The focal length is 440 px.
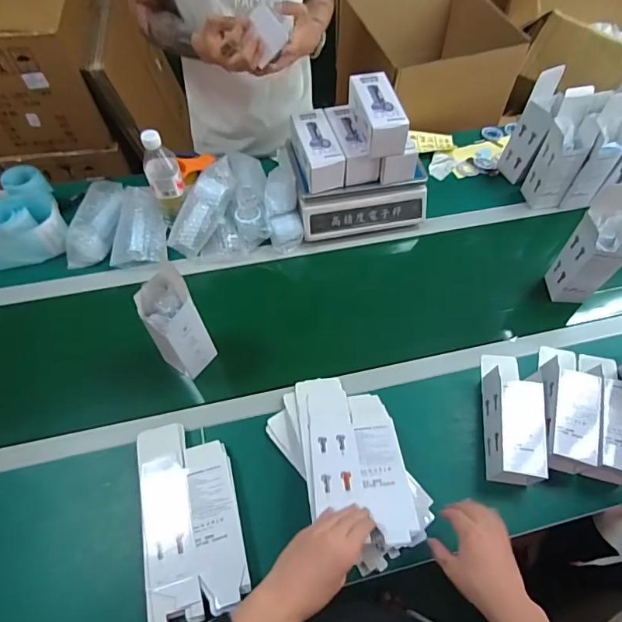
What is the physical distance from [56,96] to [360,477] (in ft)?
4.793

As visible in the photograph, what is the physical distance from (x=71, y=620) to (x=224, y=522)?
1.117ft

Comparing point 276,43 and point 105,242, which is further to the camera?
point 105,242

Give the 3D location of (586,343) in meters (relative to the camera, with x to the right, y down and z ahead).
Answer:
(0.572, 0.072, 0.865)

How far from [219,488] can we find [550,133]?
3.225ft

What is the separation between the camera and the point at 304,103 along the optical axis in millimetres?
1104

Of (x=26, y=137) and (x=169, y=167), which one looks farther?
(x=26, y=137)

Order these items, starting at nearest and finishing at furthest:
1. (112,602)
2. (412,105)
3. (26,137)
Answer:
(112,602), (412,105), (26,137)

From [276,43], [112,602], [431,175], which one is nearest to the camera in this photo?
[112,602]

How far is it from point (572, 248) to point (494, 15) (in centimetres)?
88.7

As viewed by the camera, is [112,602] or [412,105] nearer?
[112,602]

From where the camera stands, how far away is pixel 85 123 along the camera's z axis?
150.7 centimetres

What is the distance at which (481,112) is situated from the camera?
4.114 ft

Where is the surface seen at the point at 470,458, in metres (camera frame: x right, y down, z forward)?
(0.280, 0.261, 0.725)

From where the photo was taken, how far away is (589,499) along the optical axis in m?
0.684

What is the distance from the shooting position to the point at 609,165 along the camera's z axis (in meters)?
0.967

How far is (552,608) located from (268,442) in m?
1.088

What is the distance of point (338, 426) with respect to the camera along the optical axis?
0.705 m

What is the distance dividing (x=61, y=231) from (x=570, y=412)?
3.510ft

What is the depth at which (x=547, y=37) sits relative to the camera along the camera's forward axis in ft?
5.131

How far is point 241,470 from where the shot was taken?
716 millimetres

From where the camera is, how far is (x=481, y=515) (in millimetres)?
546

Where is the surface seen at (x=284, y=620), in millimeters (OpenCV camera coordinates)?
(-27, 326, 430)
